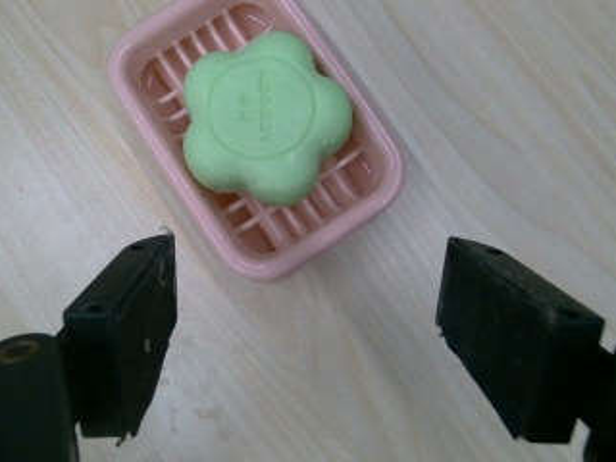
**Can the hand, opened 1in, get around the green flower-shaped soap at pixel column 266, row 116?
a: Yes
b: No**
b: No

